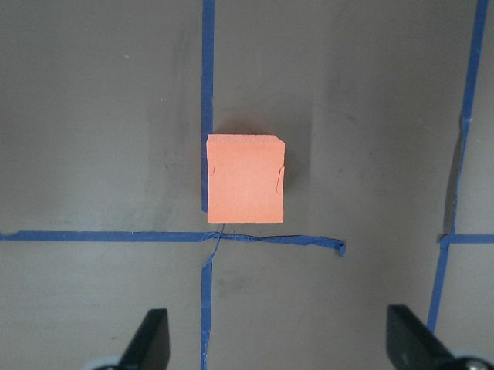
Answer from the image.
### depth of the orange block at (245, 163)
266 mm

### Does the orange block at (245, 163) sit on the left-hand side of the gripper in this picture?
yes

